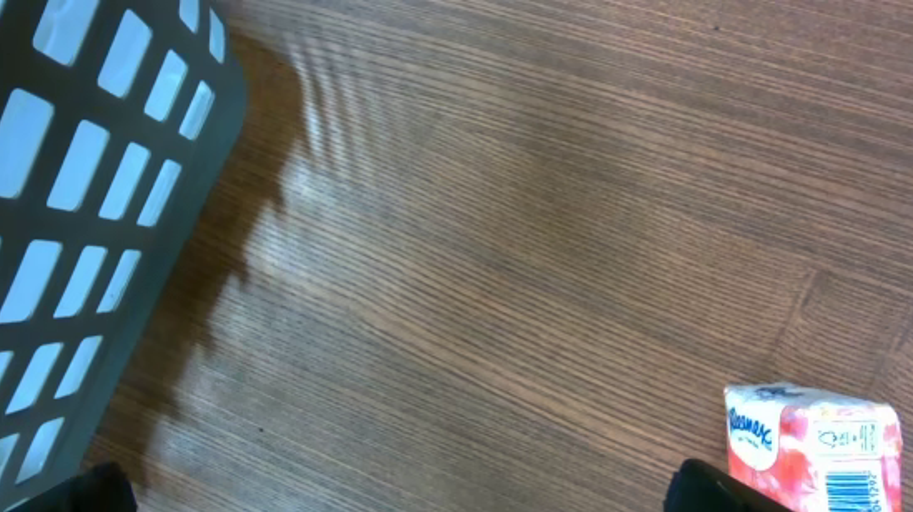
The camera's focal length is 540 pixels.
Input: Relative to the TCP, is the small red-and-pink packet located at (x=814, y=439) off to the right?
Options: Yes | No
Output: Yes
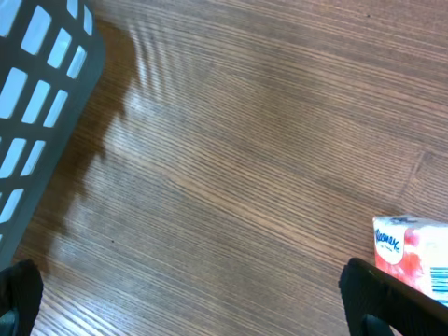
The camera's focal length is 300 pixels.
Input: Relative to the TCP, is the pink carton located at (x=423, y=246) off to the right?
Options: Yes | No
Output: Yes
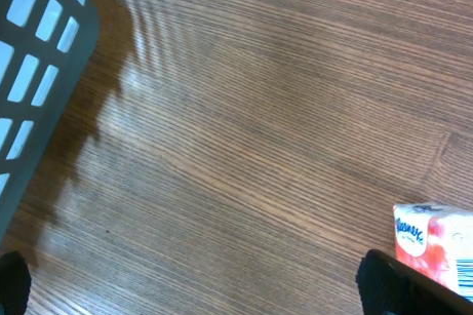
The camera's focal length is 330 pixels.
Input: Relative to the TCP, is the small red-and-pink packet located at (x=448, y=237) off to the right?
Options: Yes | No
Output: Yes
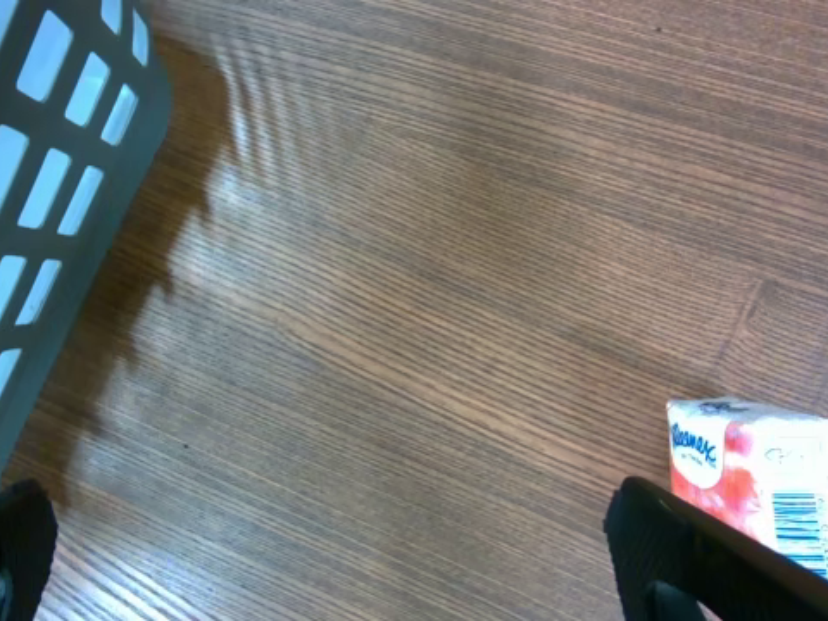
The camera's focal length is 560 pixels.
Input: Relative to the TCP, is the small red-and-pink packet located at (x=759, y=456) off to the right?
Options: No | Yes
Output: Yes
